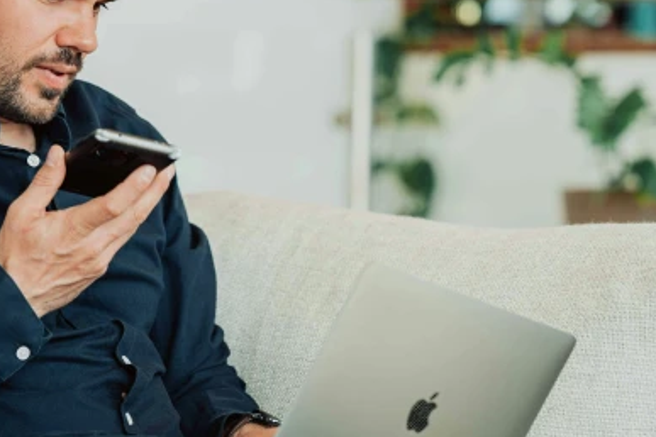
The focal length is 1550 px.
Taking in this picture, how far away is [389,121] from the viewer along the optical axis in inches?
175

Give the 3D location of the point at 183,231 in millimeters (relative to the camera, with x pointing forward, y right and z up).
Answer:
(1881, -175, -15)

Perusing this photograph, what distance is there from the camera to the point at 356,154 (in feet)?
11.1

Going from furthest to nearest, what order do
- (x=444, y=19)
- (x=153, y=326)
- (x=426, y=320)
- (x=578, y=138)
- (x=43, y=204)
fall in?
(x=444, y=19), (x=578, y=138), (x=153, y=326), (x=43, y=204), (x=426, y=320)

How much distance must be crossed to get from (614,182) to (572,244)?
249 centimetres

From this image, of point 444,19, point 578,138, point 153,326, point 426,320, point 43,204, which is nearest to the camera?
point 426,320

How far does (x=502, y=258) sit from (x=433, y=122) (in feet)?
8.60

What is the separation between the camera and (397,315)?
121cm

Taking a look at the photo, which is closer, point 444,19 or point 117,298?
point 117,298

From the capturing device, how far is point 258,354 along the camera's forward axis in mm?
1872

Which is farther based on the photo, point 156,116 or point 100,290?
point 156,116

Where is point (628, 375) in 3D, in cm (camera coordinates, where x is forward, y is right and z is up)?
(155, 30, -15)

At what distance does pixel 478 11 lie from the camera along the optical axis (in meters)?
5.60

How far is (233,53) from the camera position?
4.11 meters

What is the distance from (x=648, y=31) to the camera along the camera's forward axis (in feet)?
20.3

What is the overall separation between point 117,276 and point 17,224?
255mm

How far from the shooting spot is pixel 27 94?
1.72m

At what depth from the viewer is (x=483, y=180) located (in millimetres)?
4182

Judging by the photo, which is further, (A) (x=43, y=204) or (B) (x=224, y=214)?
(B) (x=224, y=214)

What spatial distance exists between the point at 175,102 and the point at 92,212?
2672mm

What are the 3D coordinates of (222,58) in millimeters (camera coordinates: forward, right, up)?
(4093, -278, 423)

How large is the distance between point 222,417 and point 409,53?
3.30m
